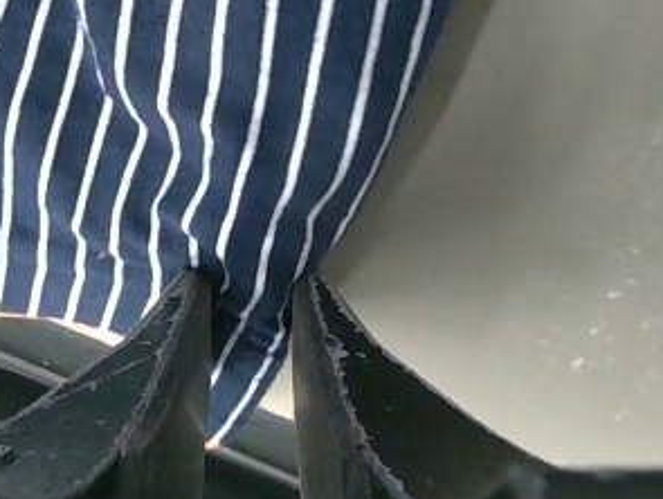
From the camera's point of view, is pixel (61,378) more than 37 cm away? Nope
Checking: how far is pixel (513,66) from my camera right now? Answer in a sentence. Pixel (513,66) sits about 12.0 cm away.
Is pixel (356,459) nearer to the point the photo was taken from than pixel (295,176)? Yep
